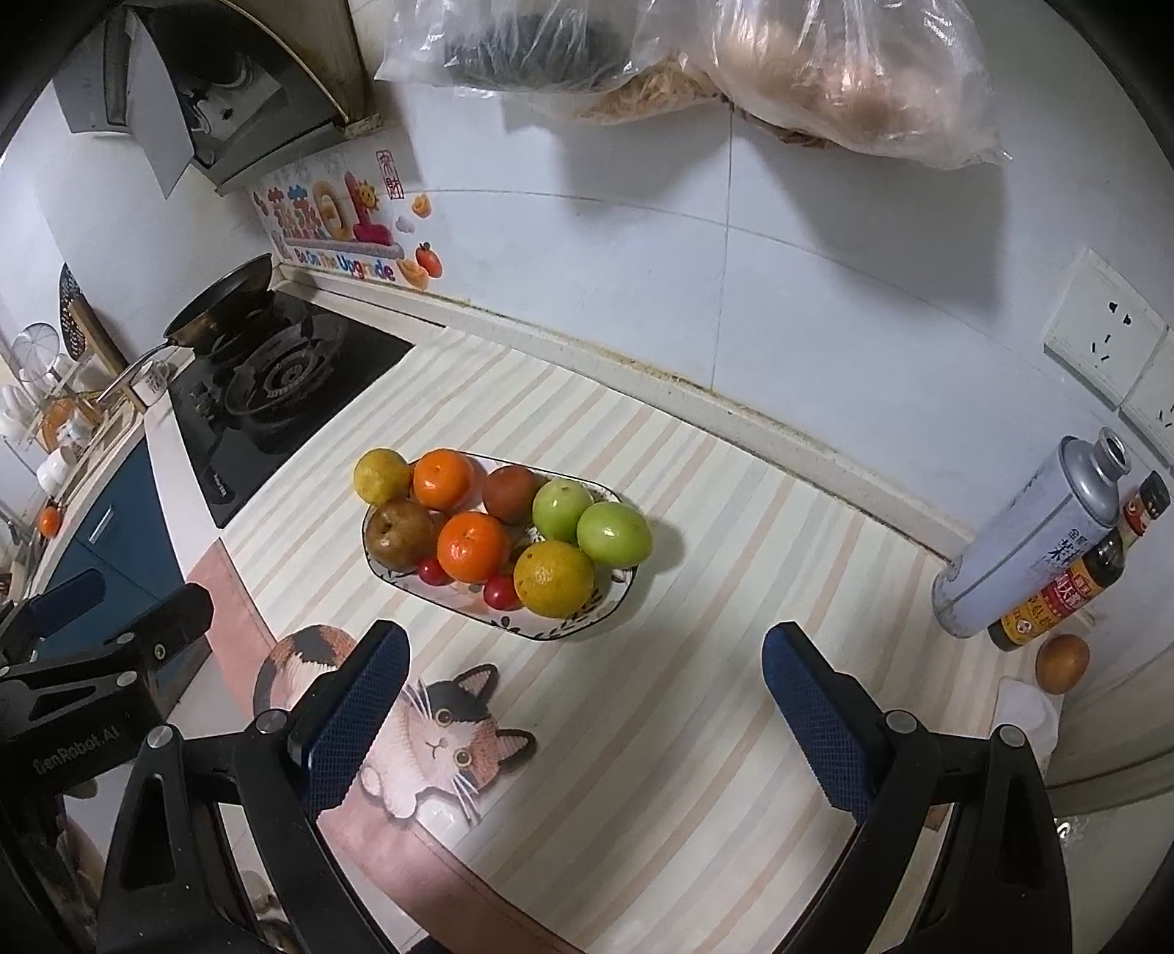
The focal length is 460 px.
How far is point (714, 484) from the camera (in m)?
0.439
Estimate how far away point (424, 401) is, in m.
0.553
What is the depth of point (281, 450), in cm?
53.7
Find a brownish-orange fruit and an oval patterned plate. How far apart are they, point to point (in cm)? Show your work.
Brownish-orange fruit: at (507, 492), depth ≈ 38.9 cm
Oval patterned plate: at (462, 597), depth ≈ 38.2 cm
Difference in the image plane ≈ 10.1 cm
Depth difference = 38.9 − 38.2 = 0.7 cm
Total distance = √(difference in the image plane² + depth difference²) = √(10.1² + 0.7²) = 10.1 cm
